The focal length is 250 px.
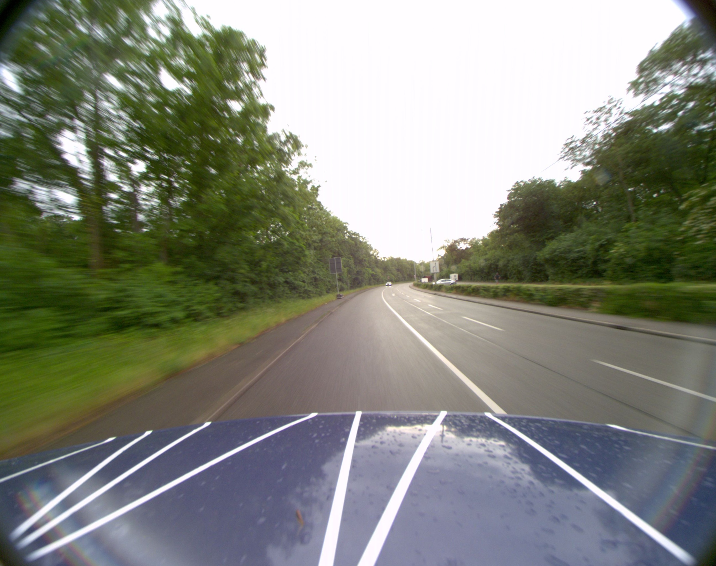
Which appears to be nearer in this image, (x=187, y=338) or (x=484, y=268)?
(x=187, y=338)

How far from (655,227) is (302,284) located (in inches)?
1122

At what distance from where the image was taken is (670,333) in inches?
256

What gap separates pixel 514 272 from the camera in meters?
46.5

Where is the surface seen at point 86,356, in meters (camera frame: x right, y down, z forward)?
(-5.67, 1.46, 5.22)

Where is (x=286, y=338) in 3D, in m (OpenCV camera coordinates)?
(-2.17, 1.57, 7.47)

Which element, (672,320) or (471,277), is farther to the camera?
(471,277)

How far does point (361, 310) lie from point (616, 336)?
10768 millimetres

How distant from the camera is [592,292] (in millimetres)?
9734

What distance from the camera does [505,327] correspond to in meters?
8.62

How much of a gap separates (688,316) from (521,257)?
3920 cm

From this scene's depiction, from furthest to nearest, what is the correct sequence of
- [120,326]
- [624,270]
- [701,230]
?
[624,270], [701,230], [120,326]

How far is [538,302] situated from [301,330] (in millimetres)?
11924

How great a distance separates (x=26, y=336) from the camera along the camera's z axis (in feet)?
15.1

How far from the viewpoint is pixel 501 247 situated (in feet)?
192

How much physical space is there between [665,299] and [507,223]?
1448 inches

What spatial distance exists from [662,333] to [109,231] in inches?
768

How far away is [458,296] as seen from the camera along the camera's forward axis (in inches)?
881

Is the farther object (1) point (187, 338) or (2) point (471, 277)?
(2) point (471, 277)

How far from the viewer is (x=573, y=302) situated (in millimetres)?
10680

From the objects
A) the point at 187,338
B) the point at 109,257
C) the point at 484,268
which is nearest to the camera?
the point at 187,338

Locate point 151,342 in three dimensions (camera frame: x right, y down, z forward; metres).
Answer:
(-5.84, 1.58, 7.05)

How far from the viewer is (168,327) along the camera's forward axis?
7.66 m
